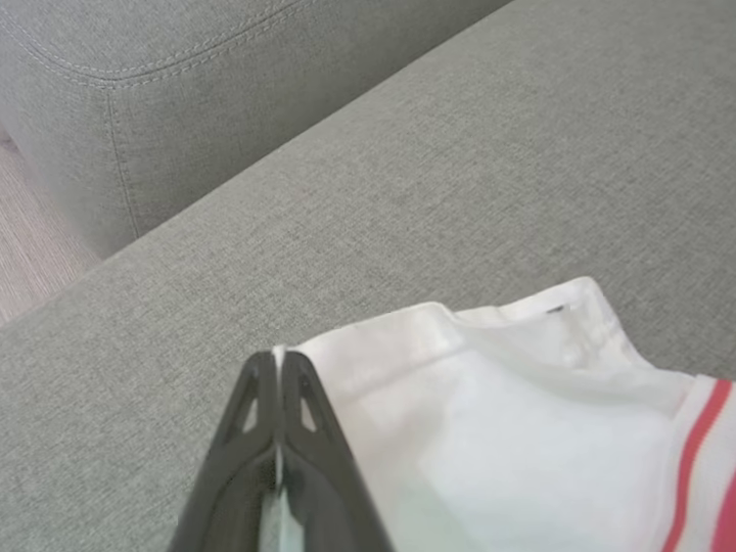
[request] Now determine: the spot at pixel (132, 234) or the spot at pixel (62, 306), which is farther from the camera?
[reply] the spot at pixel (132, 234)
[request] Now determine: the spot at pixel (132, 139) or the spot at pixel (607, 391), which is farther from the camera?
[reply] the spot at pixel (132, 139)
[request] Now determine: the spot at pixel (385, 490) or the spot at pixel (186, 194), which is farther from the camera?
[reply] the spot at pixel (186, 194)
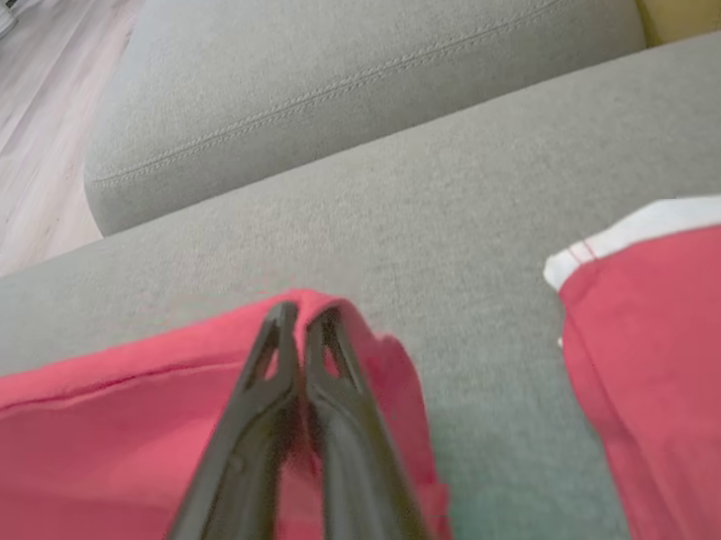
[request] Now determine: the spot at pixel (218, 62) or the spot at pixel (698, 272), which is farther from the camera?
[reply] the spot at pixel (218, 62)
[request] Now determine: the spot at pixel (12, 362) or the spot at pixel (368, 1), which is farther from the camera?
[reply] the spot at pixel (368, 1)
